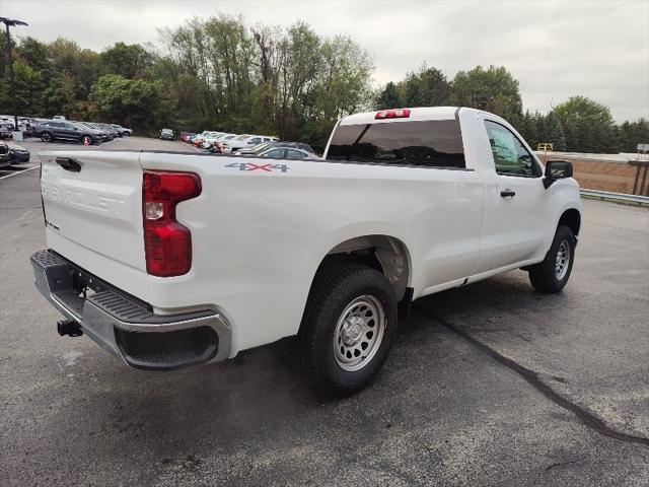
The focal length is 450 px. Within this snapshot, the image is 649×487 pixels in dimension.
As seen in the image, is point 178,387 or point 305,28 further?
point 305,28

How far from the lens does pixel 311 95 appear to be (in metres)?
59.4

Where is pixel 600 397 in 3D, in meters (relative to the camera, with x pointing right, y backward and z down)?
(1.95, -3.19, 1.08)

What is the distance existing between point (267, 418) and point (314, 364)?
46 centimetres

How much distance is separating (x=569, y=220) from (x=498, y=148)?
206cm

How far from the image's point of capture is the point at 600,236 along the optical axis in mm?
10438

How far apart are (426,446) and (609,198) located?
21670 millimetres

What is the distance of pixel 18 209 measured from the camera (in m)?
9.88

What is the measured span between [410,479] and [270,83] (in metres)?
63.4

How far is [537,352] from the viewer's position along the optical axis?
12.7ft

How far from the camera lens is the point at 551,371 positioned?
3.53 metres

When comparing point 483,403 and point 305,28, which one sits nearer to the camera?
point 483,403

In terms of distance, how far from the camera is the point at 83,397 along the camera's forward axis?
9.73 feet

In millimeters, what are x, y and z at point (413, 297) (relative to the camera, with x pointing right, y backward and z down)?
(689, -3506, 421)

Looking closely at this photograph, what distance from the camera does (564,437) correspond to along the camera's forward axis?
2707 mm

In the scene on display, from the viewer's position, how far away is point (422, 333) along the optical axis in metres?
4.20

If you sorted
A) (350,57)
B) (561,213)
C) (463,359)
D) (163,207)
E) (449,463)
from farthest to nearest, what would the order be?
(350,57) → (561,213) → (463,359) → (449,463) → (163,207)

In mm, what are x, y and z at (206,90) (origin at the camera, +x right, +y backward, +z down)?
(-19567, -74750, -25277)

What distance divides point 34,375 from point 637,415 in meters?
4.12

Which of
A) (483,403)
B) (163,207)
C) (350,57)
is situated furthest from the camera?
(350,57)

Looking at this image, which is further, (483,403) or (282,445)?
(483,403)

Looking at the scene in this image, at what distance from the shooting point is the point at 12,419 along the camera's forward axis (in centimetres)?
269

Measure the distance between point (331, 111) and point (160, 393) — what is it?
57.0 meters
